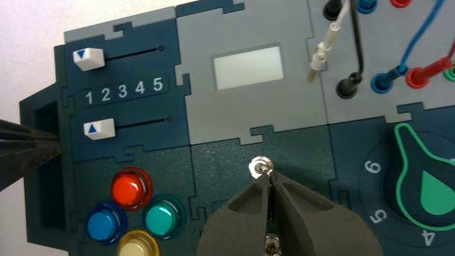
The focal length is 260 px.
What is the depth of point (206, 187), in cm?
19.4
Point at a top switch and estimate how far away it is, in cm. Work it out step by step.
Pixel: (88, 57)
Edge pixels: (86, 48), (91, 69)
Apparent size = sqrt((91 - 86)^2 + (69 - 48)^2) = 22 px
True size: about 1.6 cm
Depth = focal length * true size / apparent size = 260 * 1.6 / 22 = 18.9 cm
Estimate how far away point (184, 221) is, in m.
0.194
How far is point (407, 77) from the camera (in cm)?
17.4
